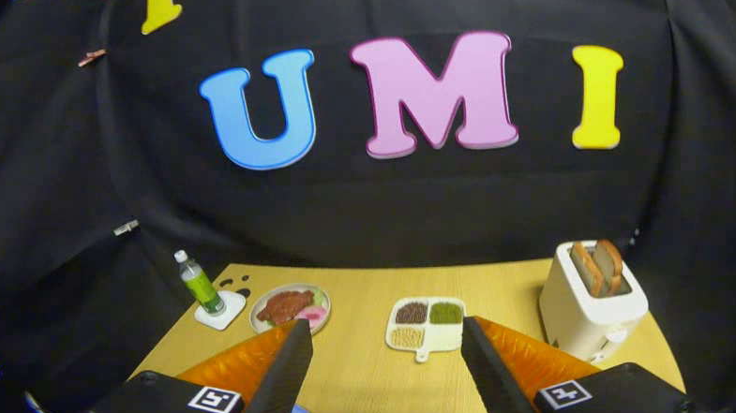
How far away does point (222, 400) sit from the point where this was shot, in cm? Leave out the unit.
7.0
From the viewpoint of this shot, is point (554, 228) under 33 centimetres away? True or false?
false
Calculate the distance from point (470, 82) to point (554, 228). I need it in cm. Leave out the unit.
48.6
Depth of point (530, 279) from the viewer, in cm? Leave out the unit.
62.5
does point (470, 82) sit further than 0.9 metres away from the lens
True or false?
false
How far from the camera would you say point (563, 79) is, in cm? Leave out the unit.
53.7
